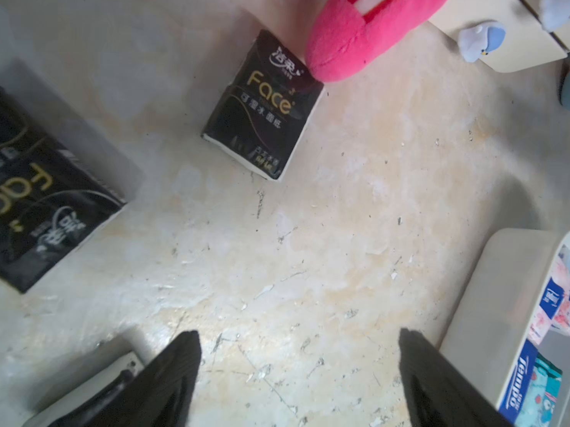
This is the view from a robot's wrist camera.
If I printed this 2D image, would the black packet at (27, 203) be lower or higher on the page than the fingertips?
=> higher
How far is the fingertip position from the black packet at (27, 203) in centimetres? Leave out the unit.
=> 11.6
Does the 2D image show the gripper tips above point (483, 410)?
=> yes
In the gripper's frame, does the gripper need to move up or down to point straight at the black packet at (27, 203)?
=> up
